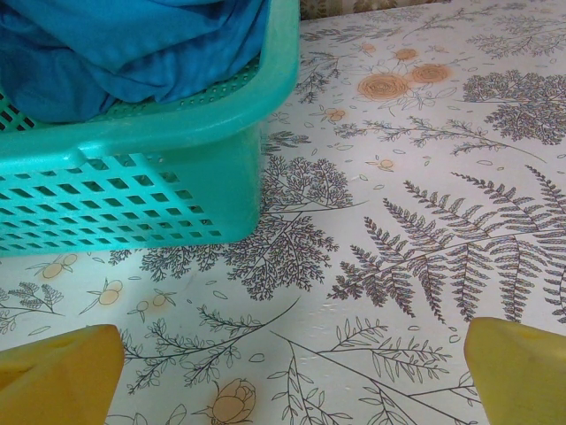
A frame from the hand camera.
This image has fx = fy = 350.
Input: Estimate the distance that separates the spot at 87,77 and the spot at 445,186.
A: 0.066 m
B: 0.109 m
C: 0.299 m
D: 0.181 m
Output: C
Input: The spot at 278,387 and the spot at 56,57: distance?
A: 0.312 m
B: 0.577 m
Output: A
Input: From this vantage point, how far off is the spot at 523,188?
A: 0.350 m
B: 0.194 m
Output: B
Input: is the camera less than 0.64 m away from the spot at 367,59
A: Yes
B: No
Output: A
